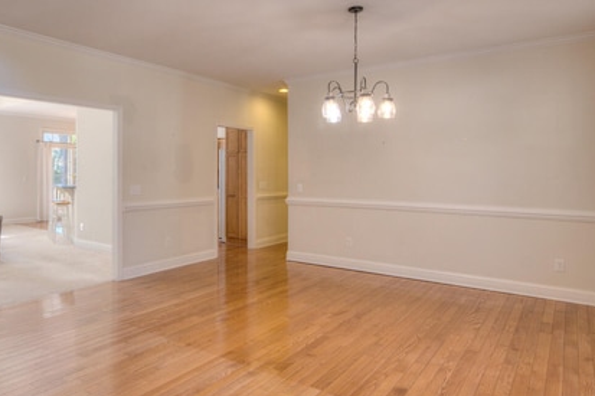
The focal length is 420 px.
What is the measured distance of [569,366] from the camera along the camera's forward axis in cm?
336

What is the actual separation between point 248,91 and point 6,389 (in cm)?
585

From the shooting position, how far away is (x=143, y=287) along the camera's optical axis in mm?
4890

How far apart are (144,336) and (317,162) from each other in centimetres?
381

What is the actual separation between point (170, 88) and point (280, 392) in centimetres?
459

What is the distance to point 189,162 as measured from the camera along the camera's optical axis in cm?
625

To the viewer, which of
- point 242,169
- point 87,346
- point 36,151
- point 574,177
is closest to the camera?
point 87,346

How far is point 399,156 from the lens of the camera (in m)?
5.84

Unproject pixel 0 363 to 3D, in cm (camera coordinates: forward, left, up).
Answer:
(277, 214, -120)

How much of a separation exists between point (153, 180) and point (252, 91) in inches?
106

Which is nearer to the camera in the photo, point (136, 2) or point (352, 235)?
point (136, 2)

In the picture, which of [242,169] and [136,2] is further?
[242,169]

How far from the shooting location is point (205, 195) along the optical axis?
6588 millimetres

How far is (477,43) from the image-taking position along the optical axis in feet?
16.6

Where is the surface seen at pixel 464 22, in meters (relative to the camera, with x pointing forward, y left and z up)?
(4.32, -1.58, 1.71)

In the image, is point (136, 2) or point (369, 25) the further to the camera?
point (369, 25)

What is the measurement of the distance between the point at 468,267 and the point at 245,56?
377 centimetres

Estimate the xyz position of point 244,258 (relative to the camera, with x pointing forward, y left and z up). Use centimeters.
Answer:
(679, 90, -98)

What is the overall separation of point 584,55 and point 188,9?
13.5 ft

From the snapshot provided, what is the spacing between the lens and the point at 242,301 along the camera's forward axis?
14.8ft

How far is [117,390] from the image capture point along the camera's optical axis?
254 centimetres

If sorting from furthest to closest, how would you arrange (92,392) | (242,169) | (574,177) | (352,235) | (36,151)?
(36,151)
(242,169)
(352,235)
(574,177)
(92,392)

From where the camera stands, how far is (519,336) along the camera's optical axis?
3916 millimetres
